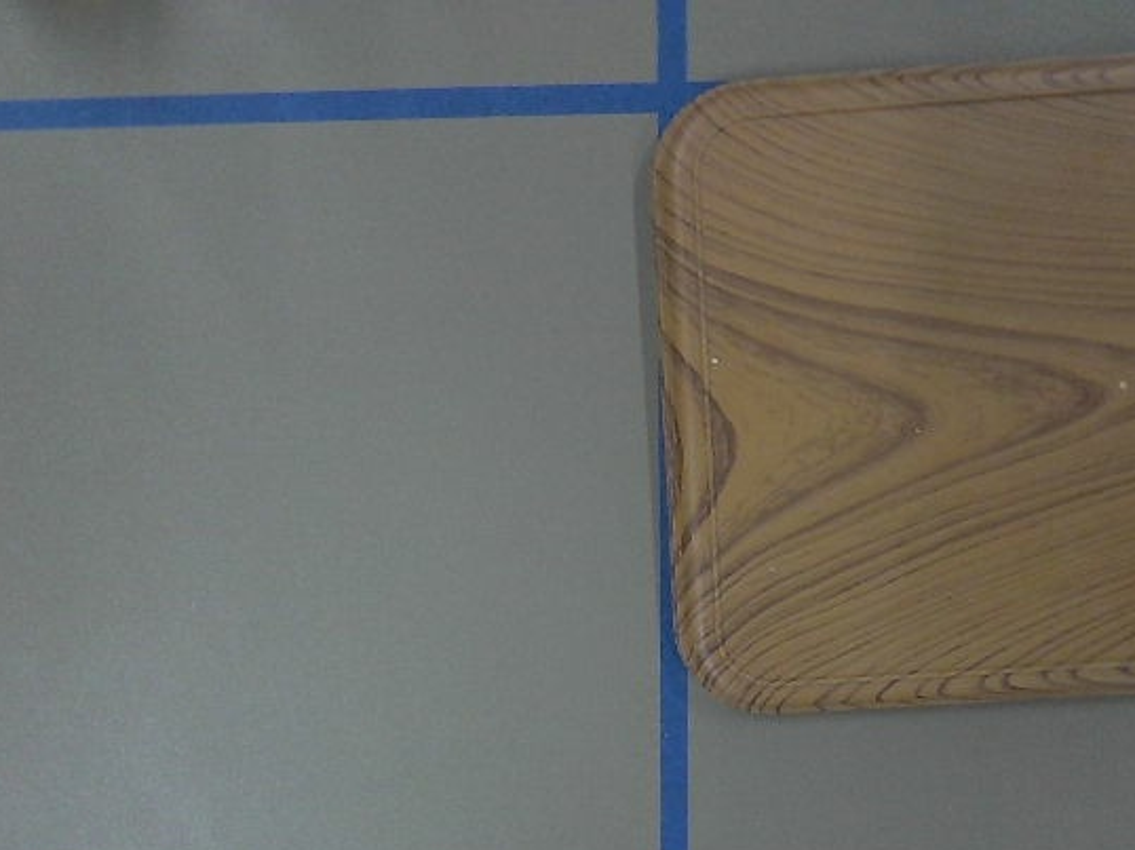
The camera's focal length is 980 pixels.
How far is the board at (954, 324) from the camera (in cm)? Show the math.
Actual size ≈ 21.2 cm
Edge pixels: (942, 68), (973, 700)
Apparent size = √((973 - 942)² + (700 - 68)²) = 633 px
Depth = focal length · actual size / apparent size = 980 · 21.2 / 633 = 32.8 cm
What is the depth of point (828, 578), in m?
0.34
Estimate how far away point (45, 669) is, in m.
0.36
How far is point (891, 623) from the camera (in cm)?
34.0
